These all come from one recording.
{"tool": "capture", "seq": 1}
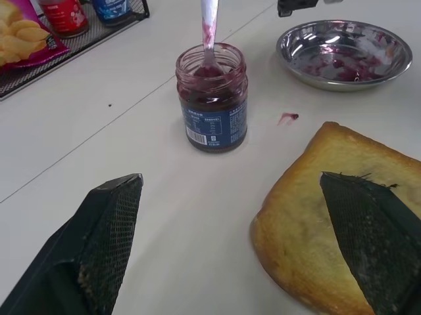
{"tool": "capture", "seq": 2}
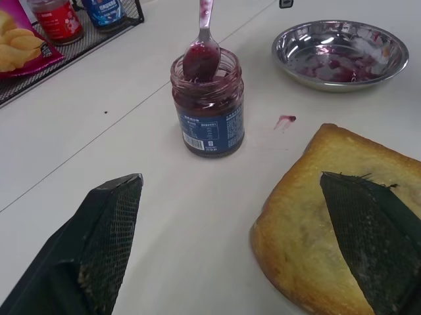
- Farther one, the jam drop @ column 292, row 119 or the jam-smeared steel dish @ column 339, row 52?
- the jam-smeared steel dish
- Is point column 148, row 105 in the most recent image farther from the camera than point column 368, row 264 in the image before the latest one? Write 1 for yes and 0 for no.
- 1
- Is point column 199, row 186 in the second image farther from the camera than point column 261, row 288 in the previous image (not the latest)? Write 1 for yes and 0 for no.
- 1
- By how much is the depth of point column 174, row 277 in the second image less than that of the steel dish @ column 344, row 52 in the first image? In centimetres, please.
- 14.5 centimetres
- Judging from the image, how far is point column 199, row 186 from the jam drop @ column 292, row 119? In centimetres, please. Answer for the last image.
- approx. 11.9 centimetres
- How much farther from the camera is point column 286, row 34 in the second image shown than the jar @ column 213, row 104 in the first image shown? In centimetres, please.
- 12.3 centimetres
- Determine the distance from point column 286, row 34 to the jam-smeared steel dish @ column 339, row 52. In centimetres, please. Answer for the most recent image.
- approx. 7.0 centimetres
